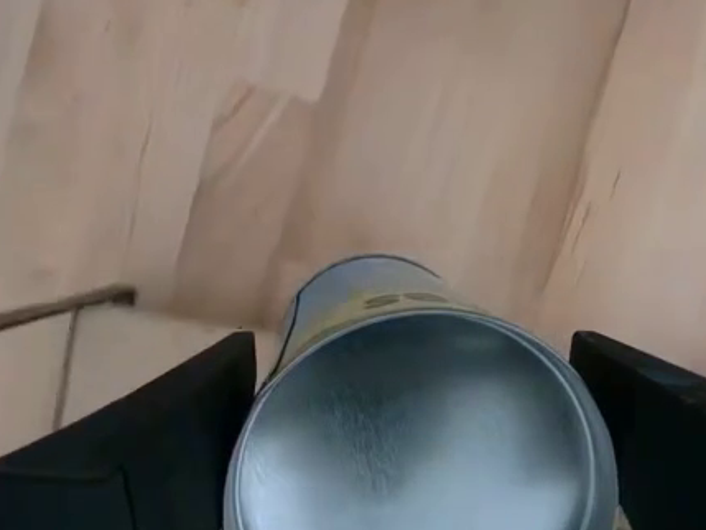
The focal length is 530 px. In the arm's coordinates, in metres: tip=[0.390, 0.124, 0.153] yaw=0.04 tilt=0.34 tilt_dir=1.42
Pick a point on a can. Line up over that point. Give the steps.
Can: at (423, 446)
Going straight down, the gripper lands at: (420, 350)
Error right in the picture ≈ -0.001 m
Error up in the picture ≈ -0.017 m
Picture right, in the arm's axes = (cos(yaw), sin(yaw)) = (cos(0.04), sin(0.04)) = (0.999, 0.040)
Picture up, in the arm's axes = (-sin(yaw), cos(yaw)) = (-0.040, 0.999)
Move = error right · picture right + error up · picture up = -0.001 · (0.999, 0.040) + (-0.017) · (-0.040, 0.999) = (0.000, -0.017) m
Target = tip + move = (0.390, 0.124) + (0.000, -0.017) = (0.390, 0.107) m
Length of the move = √(0.000² + (-0.017)²) = 0.017 m
Already lined up (within 0.02 m)? 0.017 < 0.02, so yes
